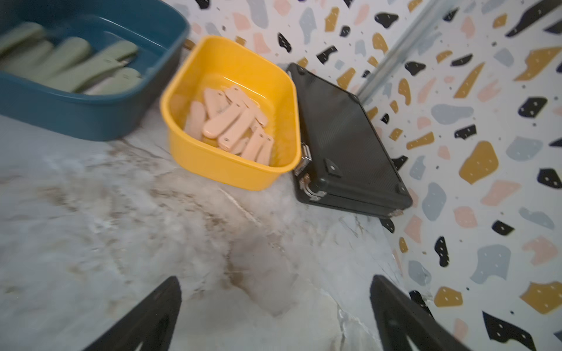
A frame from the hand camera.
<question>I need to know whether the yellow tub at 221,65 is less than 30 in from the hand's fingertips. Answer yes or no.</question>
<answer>yes</answer>
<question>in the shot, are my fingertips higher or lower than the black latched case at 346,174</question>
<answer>lower</answer>
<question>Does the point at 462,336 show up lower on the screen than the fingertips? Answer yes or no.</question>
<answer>yes</answer>
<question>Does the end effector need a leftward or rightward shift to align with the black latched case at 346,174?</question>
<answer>right</answer>
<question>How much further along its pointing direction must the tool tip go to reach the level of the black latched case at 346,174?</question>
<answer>19.1 cm</answer>
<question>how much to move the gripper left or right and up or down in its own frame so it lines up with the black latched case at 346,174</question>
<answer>right: 9.8 cm; down: 3.9 cm</answer>
